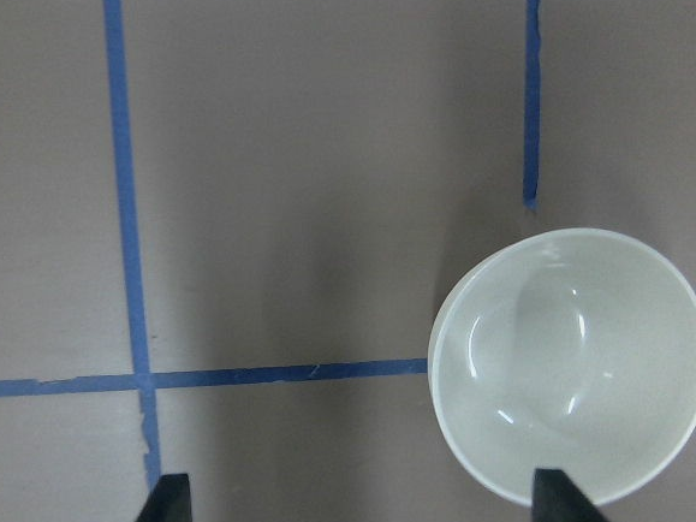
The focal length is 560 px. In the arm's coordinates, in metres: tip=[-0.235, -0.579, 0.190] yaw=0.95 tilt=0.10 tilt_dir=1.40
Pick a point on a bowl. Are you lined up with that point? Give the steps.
Bowl: pixel (564, 340)
Spot straight below the gripper: (310, 354)
Error right in the image ≈ 0.160 m
Error up in the image ≈ 0.003 m
Image right, in the arm's axes = (cos(yaw), sin(yaw)) = (cos(0.95), sin(0.95)) = (0.582, 0.813)
Image up, in the arm's axes = (-sin(yaw), cos(yaw)) = (-0.813, 0.582)
Move = error right × image right + error up × image up = 0.160 × (0.582, 0.813) + 0.003 × (-0.813, 0.582) = (0.091, 0.132) m
Target = tip + move = (-0.235, -0.579) + (0.091, 0.132) = (-0.144, -0.447) m
Distance to move = √(0.091² + 0.132²) = 0.160 m
Lined up (within 0.02 m)? 0.160 ≥ 0.02, so no
